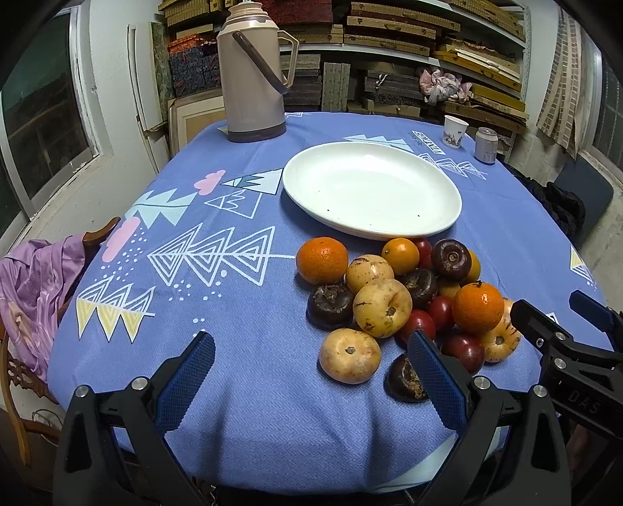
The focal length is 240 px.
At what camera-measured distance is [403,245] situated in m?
0.218

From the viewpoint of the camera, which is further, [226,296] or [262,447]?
[226,296]

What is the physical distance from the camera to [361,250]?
0.862ft

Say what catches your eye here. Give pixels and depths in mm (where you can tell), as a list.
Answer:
- blue patterned tablecloth [241,409]: 150 mm
- purple cloth [35,288]
- empty white plate [372,189]: 337 mm
- can [486,145]: 440 mm
- paper cup [454,131]: 491 mm
- beige thermos [251,74]: 393 mm

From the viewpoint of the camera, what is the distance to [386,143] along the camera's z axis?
1.645 feet

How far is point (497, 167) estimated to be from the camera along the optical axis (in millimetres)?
463

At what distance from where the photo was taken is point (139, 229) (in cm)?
29.4

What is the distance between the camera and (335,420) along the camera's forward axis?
145 millimetres

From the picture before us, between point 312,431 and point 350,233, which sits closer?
point 312,431

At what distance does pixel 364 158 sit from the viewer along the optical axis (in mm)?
393

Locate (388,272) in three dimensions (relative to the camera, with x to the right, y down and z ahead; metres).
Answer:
(0.066, 0.006, 0.202)

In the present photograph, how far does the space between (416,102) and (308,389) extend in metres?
1.642

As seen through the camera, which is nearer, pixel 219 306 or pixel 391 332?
pixel 391 332

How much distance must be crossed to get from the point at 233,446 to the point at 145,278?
20.9 centimetres

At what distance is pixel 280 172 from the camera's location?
0.392 m

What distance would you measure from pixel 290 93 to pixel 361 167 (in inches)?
48.76

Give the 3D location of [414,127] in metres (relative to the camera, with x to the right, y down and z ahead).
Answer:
(0.320, -0.433, 0.617)

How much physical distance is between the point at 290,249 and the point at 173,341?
15.8cm
